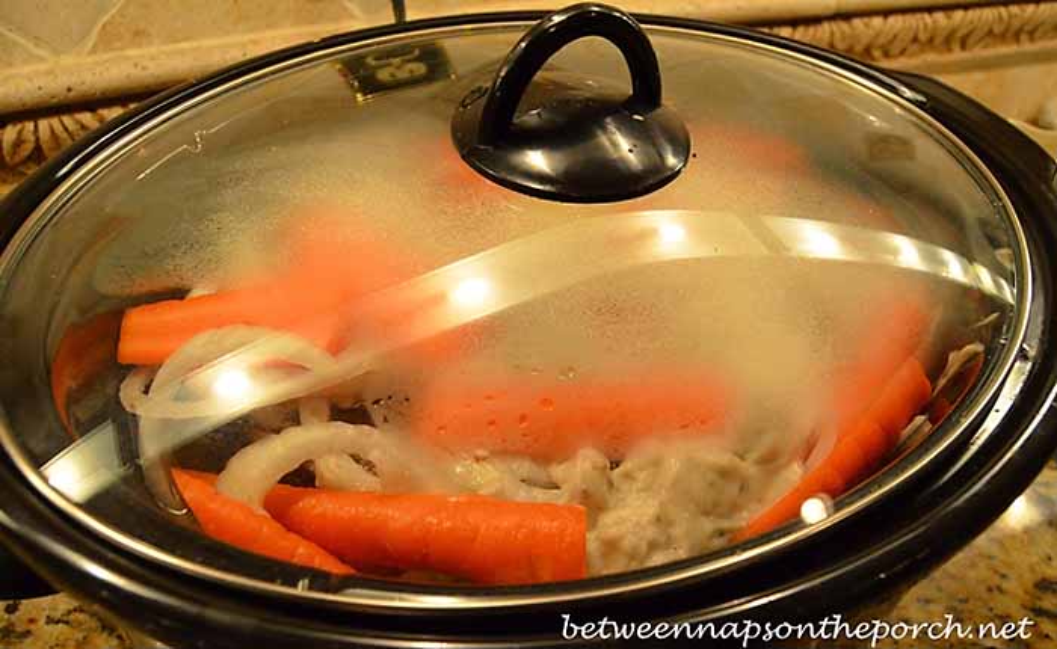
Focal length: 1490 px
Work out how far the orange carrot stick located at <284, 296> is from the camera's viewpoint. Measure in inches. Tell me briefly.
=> I'd say 17.8 inches.
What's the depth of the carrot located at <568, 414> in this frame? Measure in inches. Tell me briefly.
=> 16.9 inches.
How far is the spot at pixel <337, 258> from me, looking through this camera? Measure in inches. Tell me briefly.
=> About 18.2 inches from the camera.
